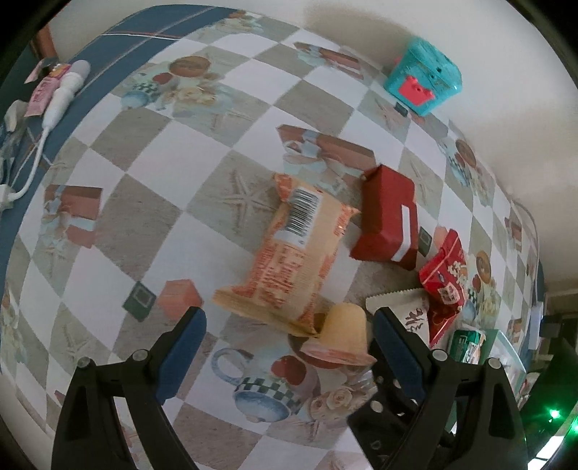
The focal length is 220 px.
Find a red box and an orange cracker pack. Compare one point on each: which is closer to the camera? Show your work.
Red box: pixel (388, 237), depth ≈ 14.6 cm
Orange cracker pack: pixel (296, 255), depth ≈ 11.6 cm
Depths: 11.6 < 14.6
Answer: orange cracker pack
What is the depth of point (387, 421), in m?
0.077
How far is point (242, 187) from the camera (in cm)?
15.7
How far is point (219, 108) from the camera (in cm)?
16.3
